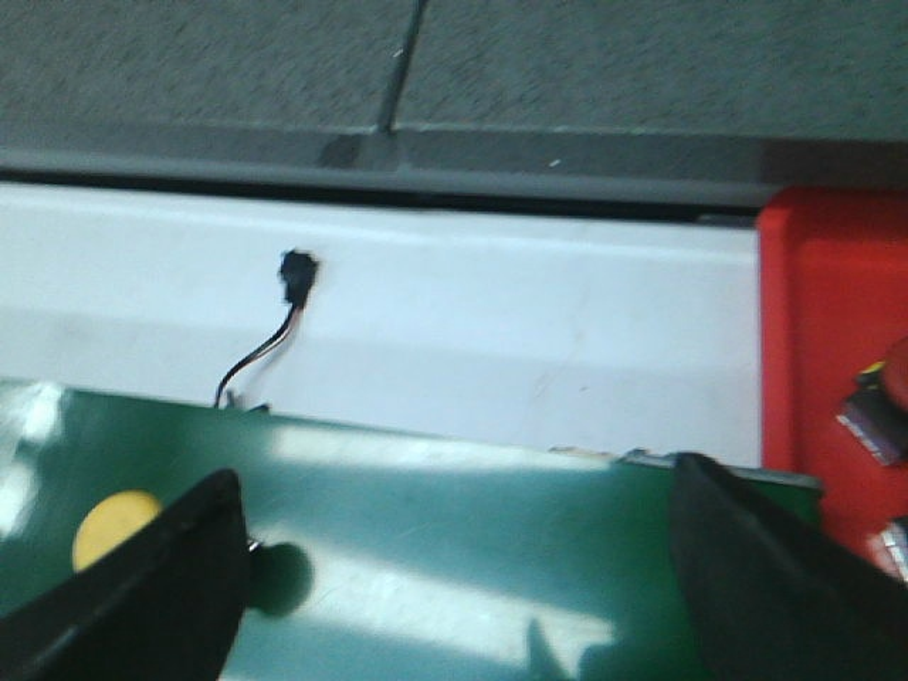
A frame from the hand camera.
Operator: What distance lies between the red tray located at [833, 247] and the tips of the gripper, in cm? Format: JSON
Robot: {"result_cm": 36.2}
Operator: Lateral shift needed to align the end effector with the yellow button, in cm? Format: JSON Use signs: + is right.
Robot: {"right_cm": -13.4}
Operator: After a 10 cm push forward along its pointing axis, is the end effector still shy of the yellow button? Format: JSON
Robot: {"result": true}
